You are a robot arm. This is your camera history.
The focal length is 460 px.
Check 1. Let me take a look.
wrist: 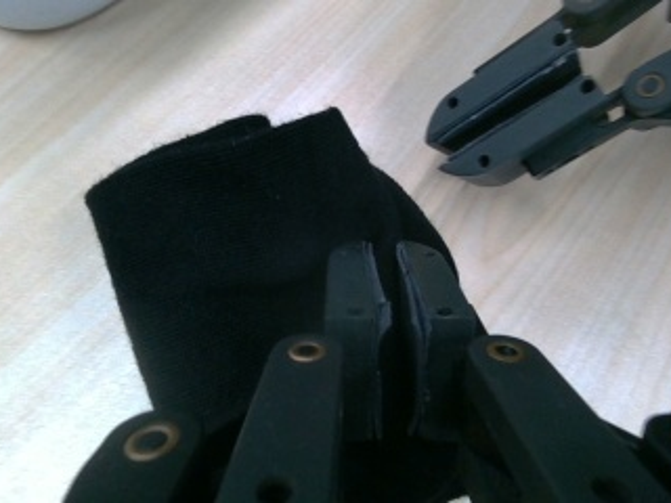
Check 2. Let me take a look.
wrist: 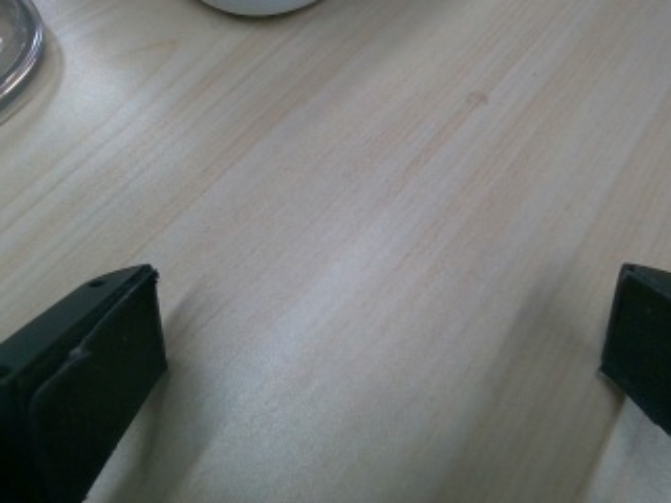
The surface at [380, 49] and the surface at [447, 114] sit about 3.2 cm from each other.
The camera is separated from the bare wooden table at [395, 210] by 11.2 cm.
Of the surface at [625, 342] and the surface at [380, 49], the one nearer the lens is the surface at [625, 342].
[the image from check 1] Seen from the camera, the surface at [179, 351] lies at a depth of 9.5 cm.
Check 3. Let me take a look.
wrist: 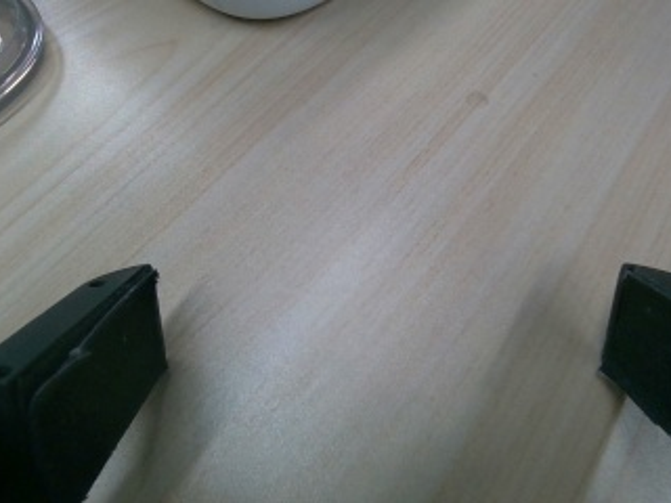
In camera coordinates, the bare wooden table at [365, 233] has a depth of 10.9 cm.
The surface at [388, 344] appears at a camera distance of 9.7 cm.
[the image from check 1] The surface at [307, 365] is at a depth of 6.8 cm.
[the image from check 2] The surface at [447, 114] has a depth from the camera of 12.7 cm.
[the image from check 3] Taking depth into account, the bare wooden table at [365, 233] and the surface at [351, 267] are 1.0 cm apart.
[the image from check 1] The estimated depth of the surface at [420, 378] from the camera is 7.6 cm.
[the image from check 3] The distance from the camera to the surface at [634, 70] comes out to 13.5 cm.
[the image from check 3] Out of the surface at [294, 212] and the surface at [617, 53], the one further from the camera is the surface at [617, 53].
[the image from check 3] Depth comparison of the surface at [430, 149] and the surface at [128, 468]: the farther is the surface at [430, 149].
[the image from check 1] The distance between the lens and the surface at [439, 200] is 13.9 cm.
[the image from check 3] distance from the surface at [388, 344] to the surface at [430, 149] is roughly 5.5 cm
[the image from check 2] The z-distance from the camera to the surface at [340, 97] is 12.9 cm.
